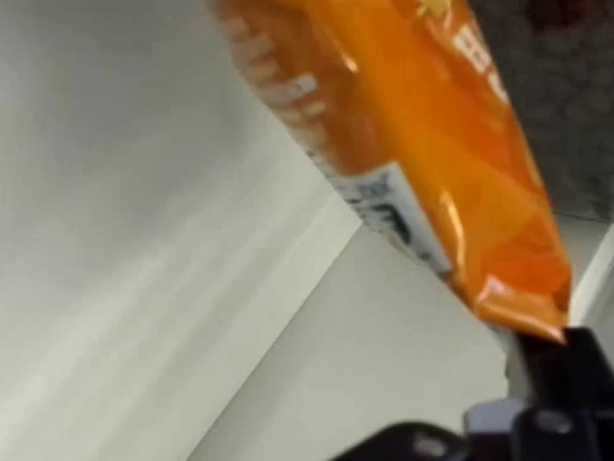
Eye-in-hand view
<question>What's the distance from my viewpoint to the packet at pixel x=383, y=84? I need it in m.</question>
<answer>Roughly 0.136 meters.</answer>
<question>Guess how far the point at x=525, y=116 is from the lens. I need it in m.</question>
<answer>Roughly 0.308 meters.</answer>
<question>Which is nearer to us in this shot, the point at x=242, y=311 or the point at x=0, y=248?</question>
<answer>The point at x=0, y=248.</answer>
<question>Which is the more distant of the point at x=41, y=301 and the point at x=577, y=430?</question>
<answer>The point at x=41, y=301.</answer>
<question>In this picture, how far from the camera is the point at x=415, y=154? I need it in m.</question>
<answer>Roughly 0.138 meters.</answer>
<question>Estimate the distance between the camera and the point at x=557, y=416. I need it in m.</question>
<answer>Roughly 0.126 meters.</answer>
